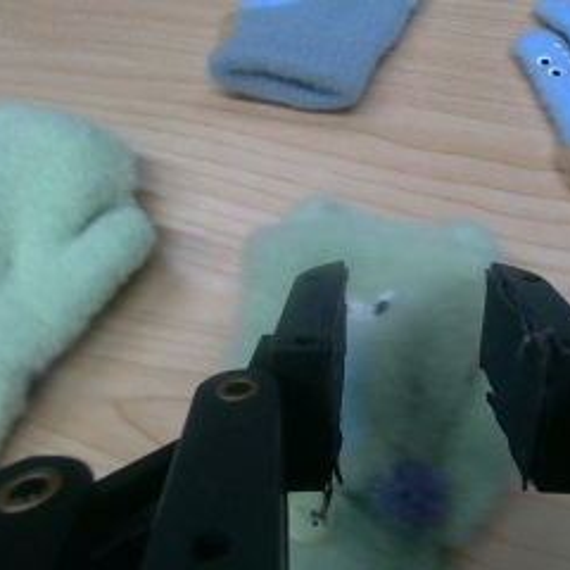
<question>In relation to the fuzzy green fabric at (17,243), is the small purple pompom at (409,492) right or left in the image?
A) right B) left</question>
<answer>A)</answer>
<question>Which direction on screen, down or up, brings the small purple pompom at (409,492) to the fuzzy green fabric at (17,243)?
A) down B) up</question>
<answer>B)</answer>
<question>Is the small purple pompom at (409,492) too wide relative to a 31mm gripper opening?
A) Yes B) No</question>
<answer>B)</answer>
